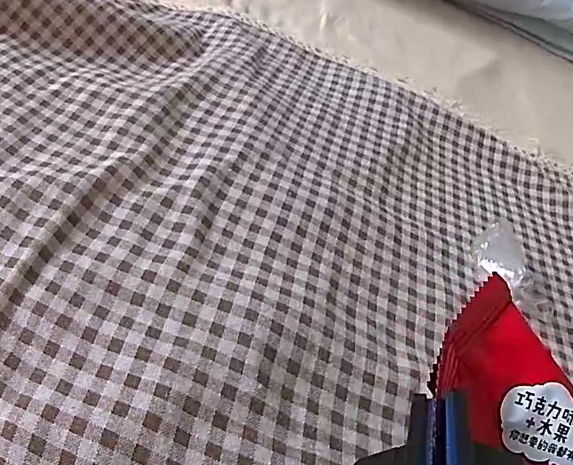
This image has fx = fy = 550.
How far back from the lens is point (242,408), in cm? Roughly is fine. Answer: It's roughly 22 cm from the lens.
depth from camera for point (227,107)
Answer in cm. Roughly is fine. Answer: I'd estimate 40 cm.
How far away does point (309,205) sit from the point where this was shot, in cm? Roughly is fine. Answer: 34 cm.
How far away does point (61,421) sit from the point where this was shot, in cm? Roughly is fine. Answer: 19 cm, roughly.
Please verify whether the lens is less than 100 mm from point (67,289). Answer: no
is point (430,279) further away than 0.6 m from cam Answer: no
